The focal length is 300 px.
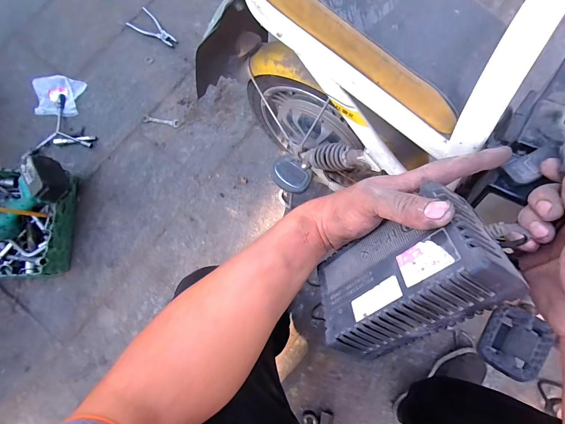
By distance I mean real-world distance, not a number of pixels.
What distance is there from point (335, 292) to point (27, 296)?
1019 millimetres

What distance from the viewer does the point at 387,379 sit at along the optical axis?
0.798m

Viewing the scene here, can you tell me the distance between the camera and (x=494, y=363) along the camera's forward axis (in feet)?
1.342

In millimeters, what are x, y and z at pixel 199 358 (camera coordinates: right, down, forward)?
(-74, 129, 262)

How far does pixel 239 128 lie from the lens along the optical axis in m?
0.972

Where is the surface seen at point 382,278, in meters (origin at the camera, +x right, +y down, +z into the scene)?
(0.084, 0.056, 0.248)

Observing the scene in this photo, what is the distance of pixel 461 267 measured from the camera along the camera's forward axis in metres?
0.199

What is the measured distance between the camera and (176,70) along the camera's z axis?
3.325 feet

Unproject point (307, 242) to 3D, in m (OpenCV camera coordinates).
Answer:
(0.025, 0.031, 0.294)

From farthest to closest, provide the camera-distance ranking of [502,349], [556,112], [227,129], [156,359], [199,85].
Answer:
[227,129], [199,85], [502,349], [556,112], [156,359]

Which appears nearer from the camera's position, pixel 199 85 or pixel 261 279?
pixel 261 279

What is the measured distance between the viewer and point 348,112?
1.267ft

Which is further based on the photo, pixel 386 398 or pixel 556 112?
pixel 386 398

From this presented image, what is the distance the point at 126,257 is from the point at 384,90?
33.86 inches

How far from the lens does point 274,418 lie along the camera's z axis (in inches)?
13.31

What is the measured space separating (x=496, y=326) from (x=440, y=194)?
0.321 meters

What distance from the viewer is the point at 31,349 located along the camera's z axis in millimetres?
839

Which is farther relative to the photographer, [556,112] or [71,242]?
[71,242]

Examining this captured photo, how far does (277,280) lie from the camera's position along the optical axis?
286 mm

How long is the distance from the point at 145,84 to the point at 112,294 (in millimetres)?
704

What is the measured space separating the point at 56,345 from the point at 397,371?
94.5cm

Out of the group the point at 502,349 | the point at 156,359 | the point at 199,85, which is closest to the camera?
the point at 156,359

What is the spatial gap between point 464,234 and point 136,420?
0.290 metres
